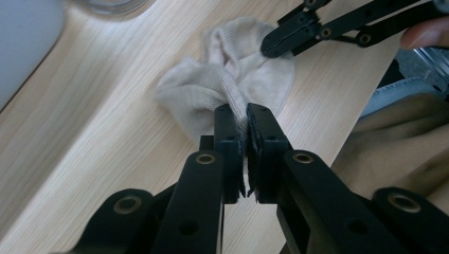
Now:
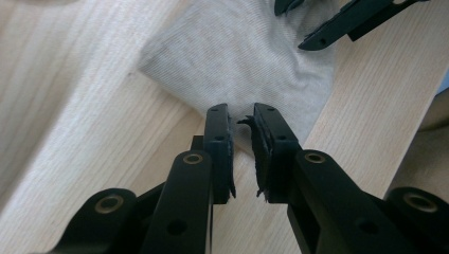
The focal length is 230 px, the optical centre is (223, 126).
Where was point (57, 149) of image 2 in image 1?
[104, 120]
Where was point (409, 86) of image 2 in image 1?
[347, 100]
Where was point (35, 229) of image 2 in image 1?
[84, 174]
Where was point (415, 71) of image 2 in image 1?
[352, 91]
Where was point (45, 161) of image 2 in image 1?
[95, 128]
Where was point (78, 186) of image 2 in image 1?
[116, 148]
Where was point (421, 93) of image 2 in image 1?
[355, 106]
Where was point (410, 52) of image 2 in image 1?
[349, 78]
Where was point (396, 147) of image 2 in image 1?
[336, 142]
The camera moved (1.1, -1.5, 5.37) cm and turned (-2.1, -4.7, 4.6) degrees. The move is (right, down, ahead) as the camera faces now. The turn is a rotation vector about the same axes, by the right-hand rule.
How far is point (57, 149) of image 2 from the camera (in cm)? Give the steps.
Same point in image 1: (104, 120)
Lens distortion: small
Corrected for the turn = (104, 120) rotated by (2.1, 4.7, -4.6) degrees = (126, 120)
Shift in x = 126 - 57 = 69 px
Pixels from centre = 126 - 223 = -97 px
Depth = (focal length * move right - pixels from centre * move ahead) / shift = (230 * 1.1 - (-97) * 5.37) / 69 = (253 - (-520.89)) / 69 = 773.89 / 69 = 11.2 cm
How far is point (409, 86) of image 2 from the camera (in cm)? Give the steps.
Same point in image 1: (347, 100)
Lens distortion: small
Corrected for the turn = (347, 100) rotated by (2.1, 4.7, -4.6) degrees = (370, 79)
Shift in x = 370 - 409 = -39 px
Pixels from centre = 370 - 223 = 147 px
Depth = (focal length * move right - pixels from centre * move ahead) / shift = (230 * 1.1 - 147 * 5.37) / (-39) = (253 - 789.39) / (-39) = -536.39 / (-39) = 13.8 cm
